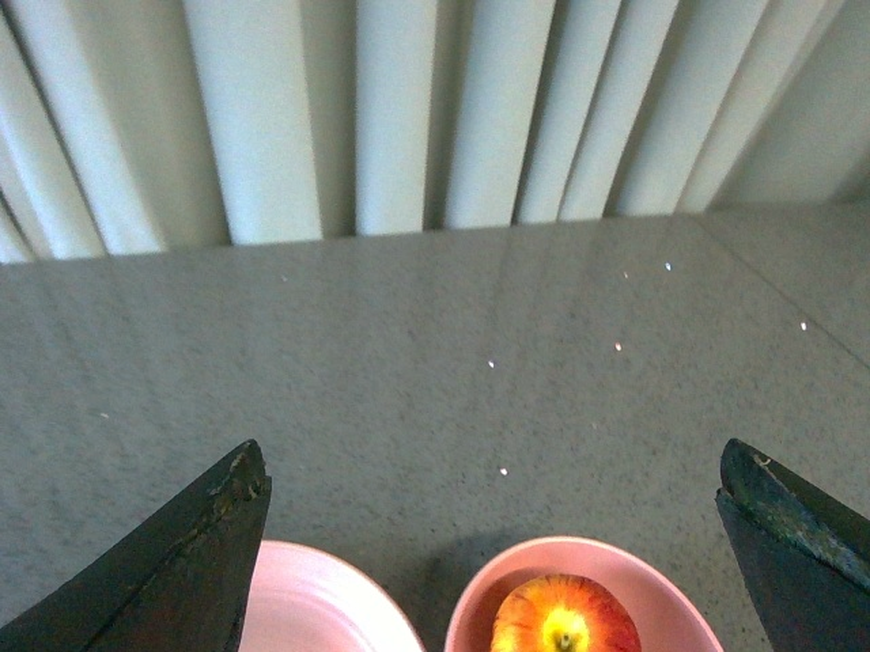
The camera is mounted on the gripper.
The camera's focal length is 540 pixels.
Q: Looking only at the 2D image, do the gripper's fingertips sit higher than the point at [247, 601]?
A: Yes.
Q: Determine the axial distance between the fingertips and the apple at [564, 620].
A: Along the gripper's pointing direction, the apple at [564, 620] lies ahead of the fingertips by 7.3 cm.
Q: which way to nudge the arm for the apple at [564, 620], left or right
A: Aligning the TCP with the apple at [564, 620] requires a shift to the right.
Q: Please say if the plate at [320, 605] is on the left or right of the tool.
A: With respect to the fingers, the plate at [320, 605] is located on the left.
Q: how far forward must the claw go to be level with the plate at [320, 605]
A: The forward offset of the plate at [320, 605] from the gripper's fingertips along the approach axis is 9.8 cm.
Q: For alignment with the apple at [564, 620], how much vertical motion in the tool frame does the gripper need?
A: In tool coordinates, the vertical delta from the gripper's pointing axis to the apple at [564, 620] is 17.1 cm down.
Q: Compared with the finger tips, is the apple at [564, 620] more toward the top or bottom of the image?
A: The apple at [564, 620] is closer to the bottom edge than the finger tips.
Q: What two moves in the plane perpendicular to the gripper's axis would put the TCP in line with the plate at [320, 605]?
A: To line the gripper up with the plate at [320, 605] in its own frame, it should move 6.9 cm left and 19.7 cm down.
